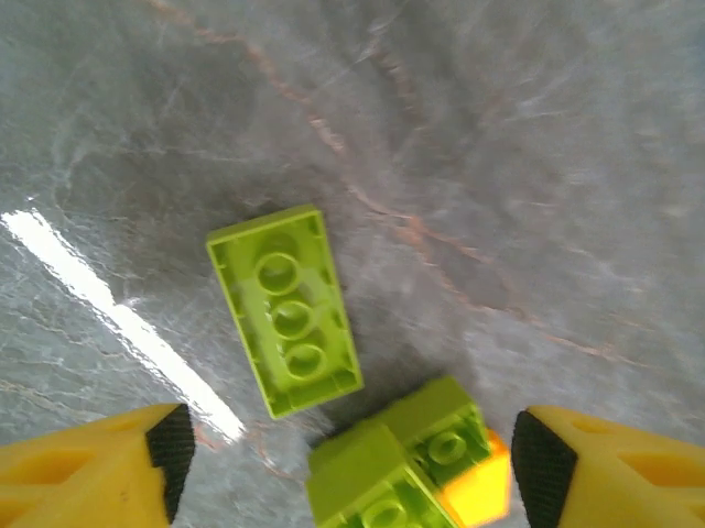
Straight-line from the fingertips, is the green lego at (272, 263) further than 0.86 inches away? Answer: yes
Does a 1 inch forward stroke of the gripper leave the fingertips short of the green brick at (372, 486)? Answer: no
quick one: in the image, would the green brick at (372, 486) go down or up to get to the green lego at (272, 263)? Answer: up
